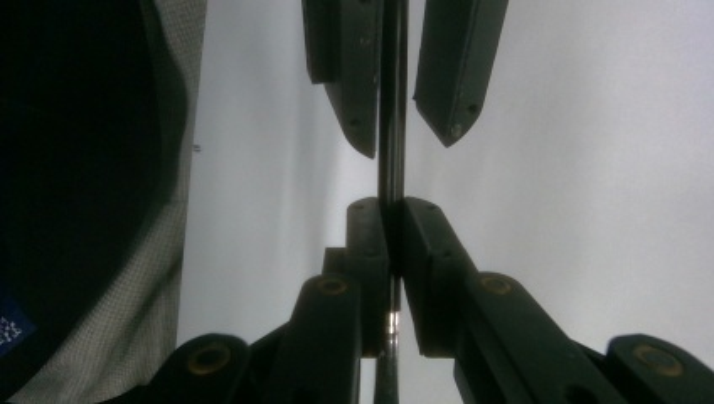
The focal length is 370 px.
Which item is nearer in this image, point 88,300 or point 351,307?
point 351,307

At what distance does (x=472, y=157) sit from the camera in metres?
0.175

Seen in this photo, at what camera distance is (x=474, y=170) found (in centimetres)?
17.6

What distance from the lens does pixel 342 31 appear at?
0.232 feet

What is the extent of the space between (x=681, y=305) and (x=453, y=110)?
0.695ft

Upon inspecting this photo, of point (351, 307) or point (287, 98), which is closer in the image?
point (351, 307)

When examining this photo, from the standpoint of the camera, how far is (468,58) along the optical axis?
0.079 metres

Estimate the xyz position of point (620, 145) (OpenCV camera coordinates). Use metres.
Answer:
(0.136, -0.029, 0.187)

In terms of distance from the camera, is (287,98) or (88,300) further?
(88,300)

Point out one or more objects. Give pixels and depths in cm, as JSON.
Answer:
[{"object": "thin black rod", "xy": [389, 127], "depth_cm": 8.7}]

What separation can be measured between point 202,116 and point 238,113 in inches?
0.58

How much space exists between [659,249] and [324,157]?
0.188 m

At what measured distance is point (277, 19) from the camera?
155 millimetres

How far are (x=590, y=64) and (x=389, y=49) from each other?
148mm

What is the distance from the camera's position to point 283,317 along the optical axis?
16.9 centimetres

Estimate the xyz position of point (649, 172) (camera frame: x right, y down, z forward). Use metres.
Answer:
(0.155, -0.016, 0.192)

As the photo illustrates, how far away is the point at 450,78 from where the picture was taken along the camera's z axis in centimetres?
8.6

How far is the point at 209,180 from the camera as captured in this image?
158 mm
